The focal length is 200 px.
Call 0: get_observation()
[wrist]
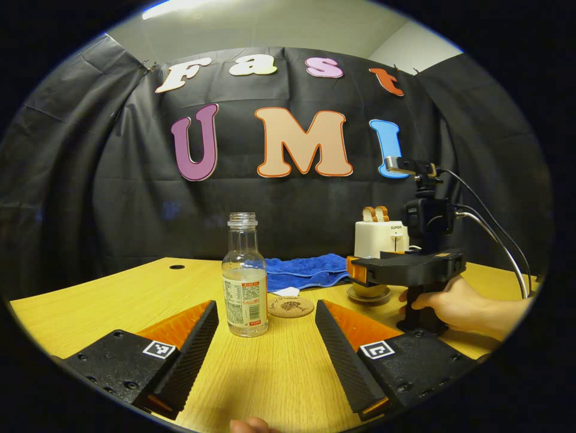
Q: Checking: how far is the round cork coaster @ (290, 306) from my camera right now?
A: 331 mm
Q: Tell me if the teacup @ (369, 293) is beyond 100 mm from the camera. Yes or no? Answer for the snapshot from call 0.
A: yes
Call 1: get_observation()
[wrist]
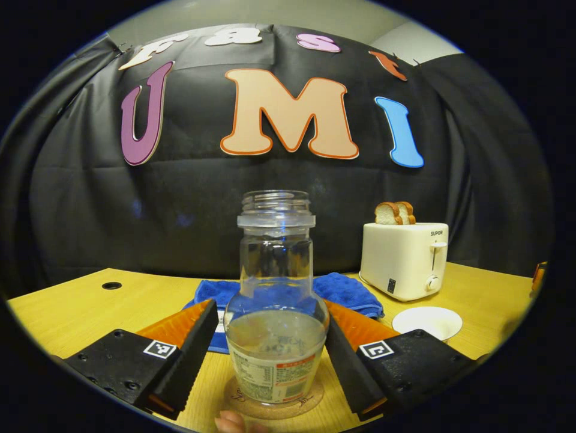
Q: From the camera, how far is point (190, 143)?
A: 392 mm
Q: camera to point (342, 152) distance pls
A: 455 mm
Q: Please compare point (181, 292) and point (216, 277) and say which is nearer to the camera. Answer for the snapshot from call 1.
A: point (181, 292)
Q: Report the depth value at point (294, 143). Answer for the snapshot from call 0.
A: 669 mm
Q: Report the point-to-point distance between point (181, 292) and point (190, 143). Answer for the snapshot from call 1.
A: 400 mm
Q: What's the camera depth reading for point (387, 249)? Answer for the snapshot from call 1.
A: 344 mm
